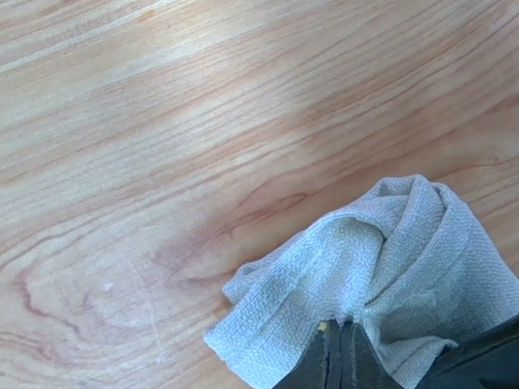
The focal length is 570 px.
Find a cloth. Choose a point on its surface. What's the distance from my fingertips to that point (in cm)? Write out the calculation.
Where the fingertips would meet: pixel (341, 339), depth: about 14.9 cm
Cloth: pixel (392, 267), depth: about 15.3 cm
Ahead = object depth - fingertip depth = 15.3 - 14.9 = 0.4 cm
Right of the fingertips: about 1.4 cm
Down from the fingertips: about -1.9 cm
Total distance = sqrt(ahead^2 + right^2 + down^2) = sqrt(0.4^2 + 1.4^2 + (-1.9)^2) = 2.4 cm
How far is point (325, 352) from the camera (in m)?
0.120
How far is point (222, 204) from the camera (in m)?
0.170
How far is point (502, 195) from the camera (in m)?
0.184
